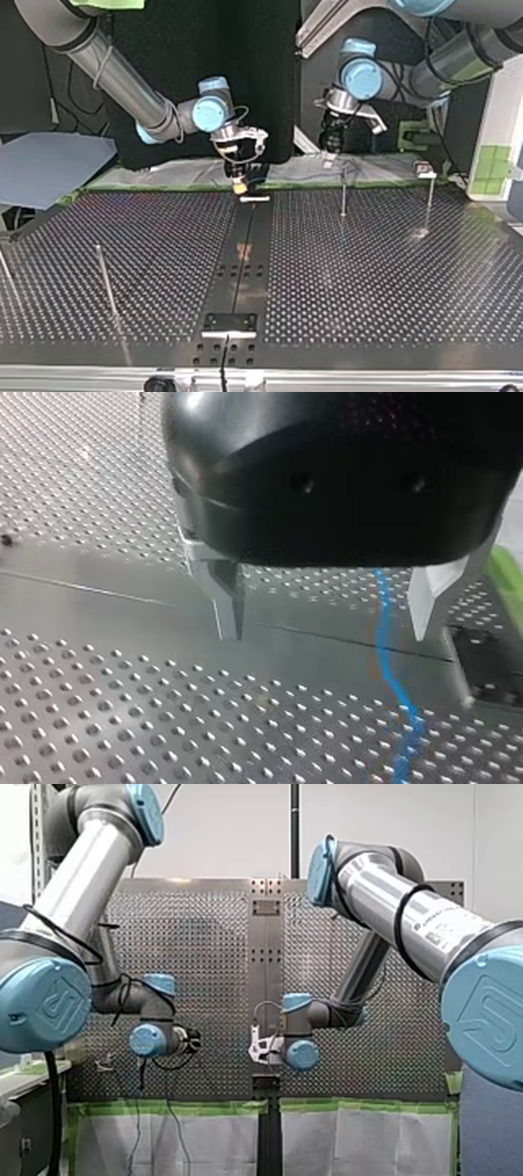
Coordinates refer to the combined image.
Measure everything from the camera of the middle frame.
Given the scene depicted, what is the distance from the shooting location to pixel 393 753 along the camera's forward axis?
0.336m

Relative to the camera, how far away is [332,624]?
17.72 inches

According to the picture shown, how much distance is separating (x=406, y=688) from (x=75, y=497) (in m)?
0.405

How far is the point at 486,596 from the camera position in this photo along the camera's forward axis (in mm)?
539

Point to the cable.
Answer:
(383, 654)

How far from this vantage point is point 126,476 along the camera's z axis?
0.633m

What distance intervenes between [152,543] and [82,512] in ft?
0.296

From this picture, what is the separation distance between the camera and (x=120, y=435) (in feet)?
2.427

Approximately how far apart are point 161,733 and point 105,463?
0.437m

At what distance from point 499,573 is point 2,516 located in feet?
1.801

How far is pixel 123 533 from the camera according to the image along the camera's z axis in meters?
0.519

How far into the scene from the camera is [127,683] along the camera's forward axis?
35.3 cm

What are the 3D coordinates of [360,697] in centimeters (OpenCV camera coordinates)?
(7.6, 8.5, 37.6)

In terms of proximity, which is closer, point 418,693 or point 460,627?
point 418,693

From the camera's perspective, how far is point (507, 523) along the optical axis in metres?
0.749

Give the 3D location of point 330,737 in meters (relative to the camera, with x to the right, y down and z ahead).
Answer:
(0.049, 0.105, 0.342)

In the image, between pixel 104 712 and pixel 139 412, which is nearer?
pixel 104 712

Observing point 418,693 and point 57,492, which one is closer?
point 418,693
